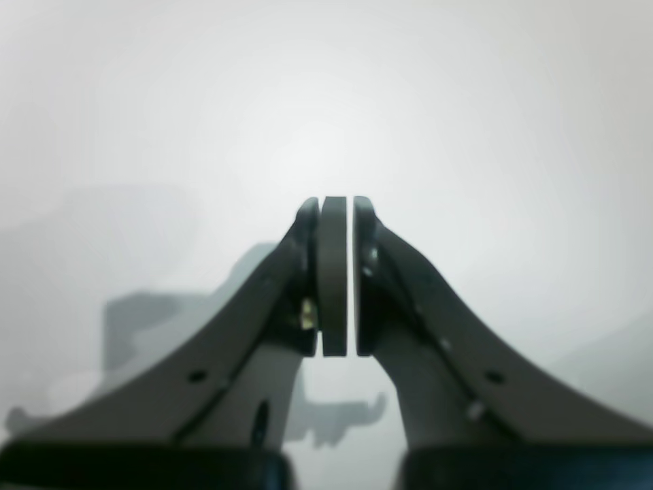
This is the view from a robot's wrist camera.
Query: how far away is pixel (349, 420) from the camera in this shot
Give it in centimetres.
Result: 19.2 centimetres
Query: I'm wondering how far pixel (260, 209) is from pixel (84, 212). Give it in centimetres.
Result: 6.8 centimetres
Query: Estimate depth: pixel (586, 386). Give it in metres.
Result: 0.227 metres
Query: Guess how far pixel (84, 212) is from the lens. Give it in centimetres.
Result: 16.1 centimetres
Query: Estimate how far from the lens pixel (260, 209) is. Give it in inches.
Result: 6.9 inches
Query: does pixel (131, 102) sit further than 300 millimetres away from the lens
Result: no
